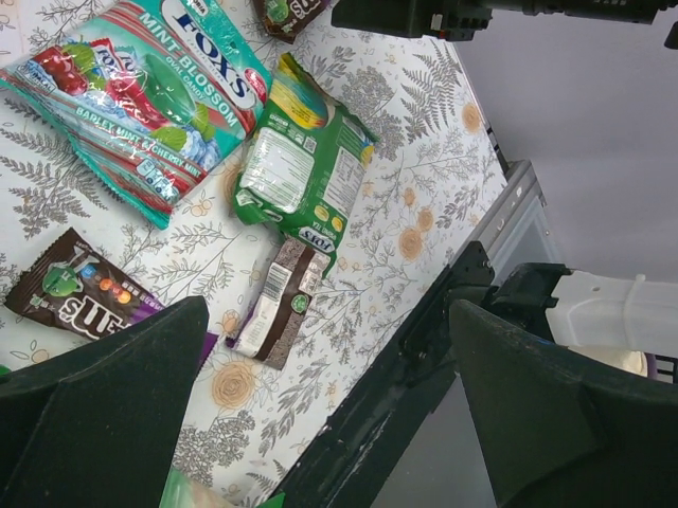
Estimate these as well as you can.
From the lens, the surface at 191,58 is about 0.32 meters away.
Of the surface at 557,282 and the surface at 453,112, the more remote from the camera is the surface at 453,112.
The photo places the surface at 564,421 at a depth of 0.08 meters.
